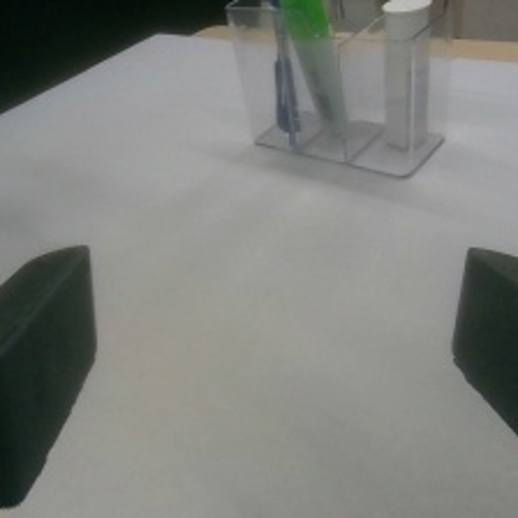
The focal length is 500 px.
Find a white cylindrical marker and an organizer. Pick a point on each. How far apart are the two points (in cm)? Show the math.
White cylindrical marker: at (408, 10), depth ≈ 28.1 cm
Organizer: at (343, 89), depth ≈ 30.0 cm
Difference in the image plane ≈ 5.0 cm
Depth difference = 30.0 - 28.1 = 1.9 cm
Distance = sqrt(difference in the image plane^2 + depth difference^2) = sqrt(5.0^2 + 1.9^2) = 5.3 cm
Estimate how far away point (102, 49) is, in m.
0.71
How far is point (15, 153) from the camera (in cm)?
46.5
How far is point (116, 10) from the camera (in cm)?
71.6
